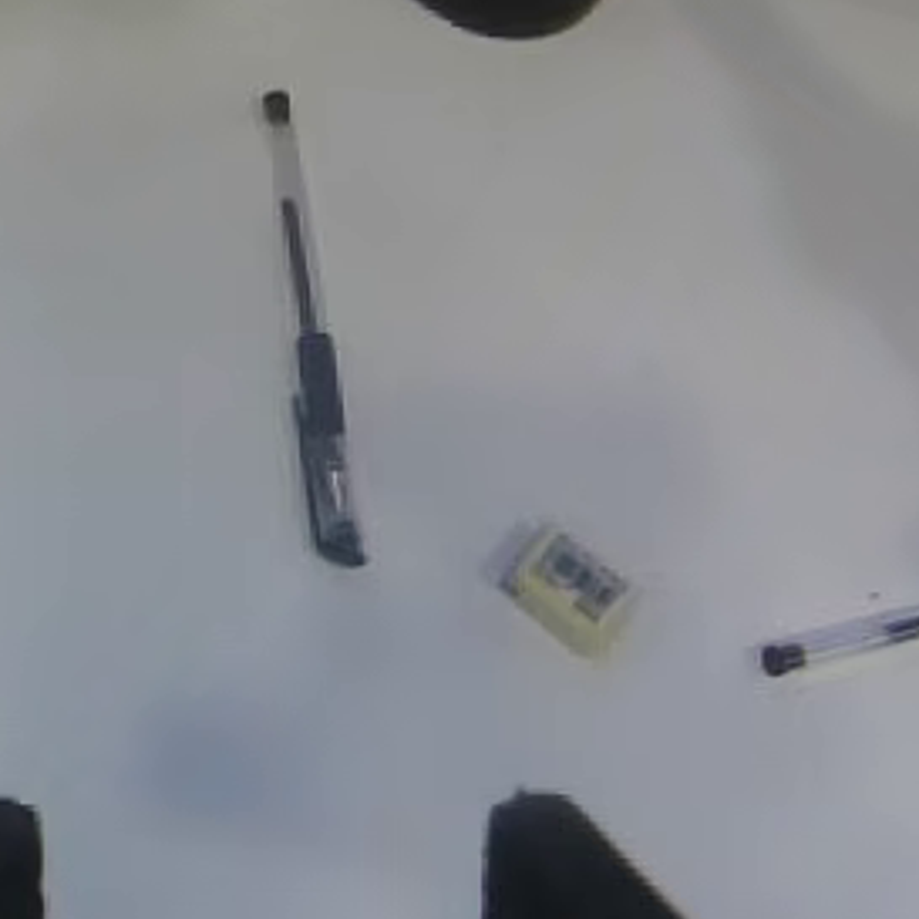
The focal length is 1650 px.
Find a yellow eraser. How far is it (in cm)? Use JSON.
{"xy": [560, 584], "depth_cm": 44.1}
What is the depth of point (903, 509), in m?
0.491
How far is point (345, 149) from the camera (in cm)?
49.4
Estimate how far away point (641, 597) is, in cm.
45.8
